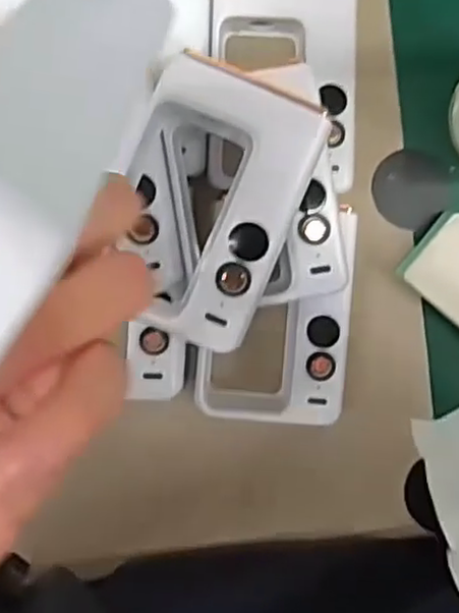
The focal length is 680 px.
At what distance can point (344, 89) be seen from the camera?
11.47 inches

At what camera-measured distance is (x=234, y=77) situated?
23.7 centimetres

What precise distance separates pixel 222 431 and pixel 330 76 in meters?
0.168

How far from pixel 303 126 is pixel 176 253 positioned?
0.073 m

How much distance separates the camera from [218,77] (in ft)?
0.775

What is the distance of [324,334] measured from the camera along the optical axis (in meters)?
0.304

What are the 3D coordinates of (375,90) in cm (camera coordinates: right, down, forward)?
(7.1, -10.5, 31.7)

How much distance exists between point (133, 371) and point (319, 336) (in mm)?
81

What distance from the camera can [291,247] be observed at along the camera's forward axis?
0.895 feet

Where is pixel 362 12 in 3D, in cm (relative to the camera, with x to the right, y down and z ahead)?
(6.5, -14.3, 31.2)

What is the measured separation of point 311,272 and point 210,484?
4.44 inches

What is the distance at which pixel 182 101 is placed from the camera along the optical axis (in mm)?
239

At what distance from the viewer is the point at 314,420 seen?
30.7cm

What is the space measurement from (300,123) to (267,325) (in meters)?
0.118

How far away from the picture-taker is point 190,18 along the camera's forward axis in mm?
288

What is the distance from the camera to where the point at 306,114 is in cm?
24.1

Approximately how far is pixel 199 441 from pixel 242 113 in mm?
156

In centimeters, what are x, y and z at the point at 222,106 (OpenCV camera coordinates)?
(-0.2, -7.3, 24.0)
